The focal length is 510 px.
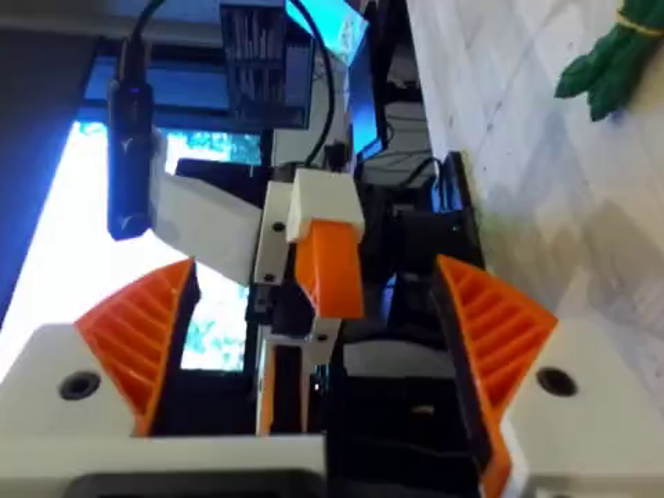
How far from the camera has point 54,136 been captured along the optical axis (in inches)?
106.42

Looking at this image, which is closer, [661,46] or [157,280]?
[157,280]

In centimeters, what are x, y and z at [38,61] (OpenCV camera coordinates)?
(-172.2, -110.0, 285.3)

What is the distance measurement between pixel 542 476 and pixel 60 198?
2.940 m

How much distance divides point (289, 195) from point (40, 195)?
2.713 metres

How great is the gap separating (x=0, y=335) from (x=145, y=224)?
237.6 cm

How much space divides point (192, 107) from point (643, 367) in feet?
9.138

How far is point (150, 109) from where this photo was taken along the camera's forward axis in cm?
33.0

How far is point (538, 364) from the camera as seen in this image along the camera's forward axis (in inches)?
4.60

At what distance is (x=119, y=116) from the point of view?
1.067 ft

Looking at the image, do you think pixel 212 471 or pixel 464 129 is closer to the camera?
pixel 212 471

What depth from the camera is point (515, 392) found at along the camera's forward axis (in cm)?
11.0

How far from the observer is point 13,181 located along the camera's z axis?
2.535m

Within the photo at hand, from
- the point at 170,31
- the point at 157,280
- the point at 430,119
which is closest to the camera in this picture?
the point at 157,280

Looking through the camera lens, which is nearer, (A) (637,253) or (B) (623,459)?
(B) (623,459)

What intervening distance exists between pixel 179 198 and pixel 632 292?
0.919 feet

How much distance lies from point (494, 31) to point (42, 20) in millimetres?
2836

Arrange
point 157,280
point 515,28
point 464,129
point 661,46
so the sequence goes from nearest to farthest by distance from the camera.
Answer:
point 157,280 → point 661,46 → point 515,28 → point 464,129

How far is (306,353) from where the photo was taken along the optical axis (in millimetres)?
352

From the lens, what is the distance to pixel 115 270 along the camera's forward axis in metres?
2.534

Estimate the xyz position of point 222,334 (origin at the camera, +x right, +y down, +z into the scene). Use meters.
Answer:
(-0.546, 0.422, 2.484)

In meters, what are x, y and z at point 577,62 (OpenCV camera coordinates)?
(0.132, -0.100, 0.278)

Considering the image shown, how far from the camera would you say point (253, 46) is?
1837mm
